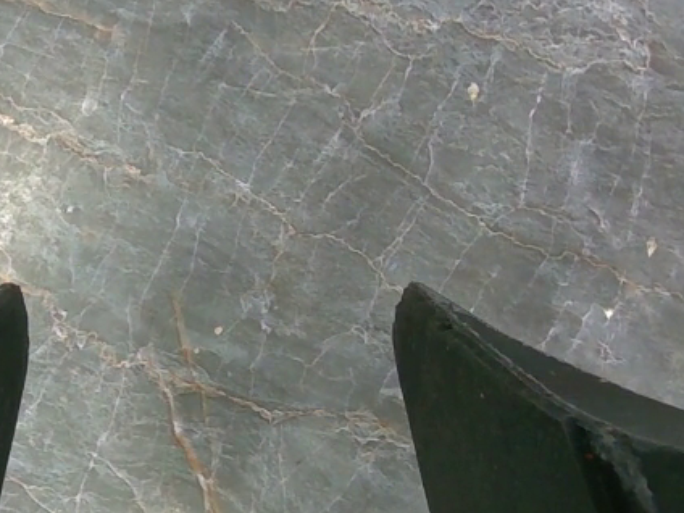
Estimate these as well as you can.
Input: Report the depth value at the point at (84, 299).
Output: around 20.5 cm
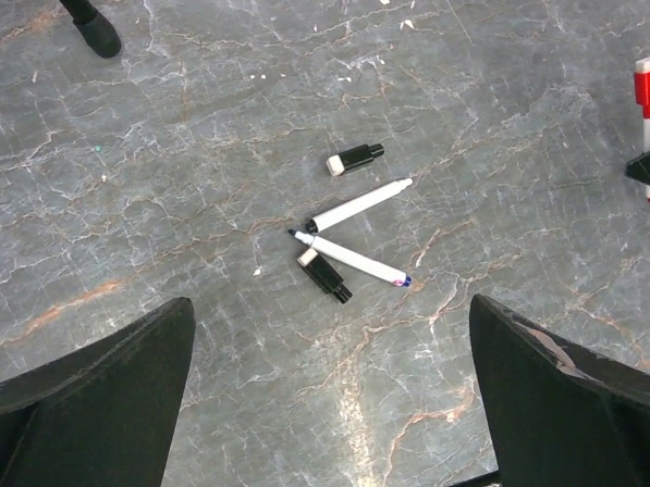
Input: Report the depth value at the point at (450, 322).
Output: around 32.1 cm
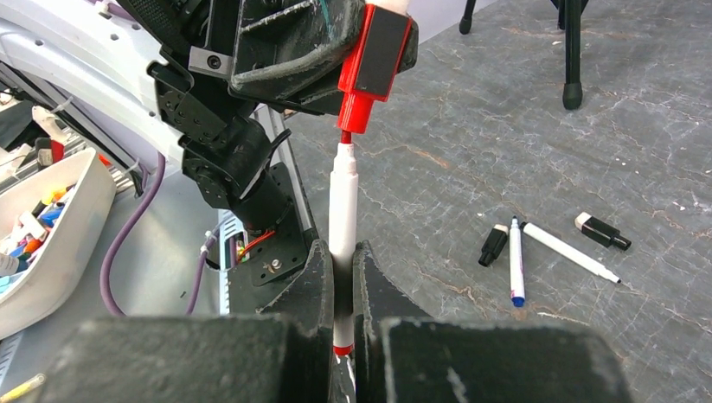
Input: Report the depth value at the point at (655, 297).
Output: around 26.1 cm
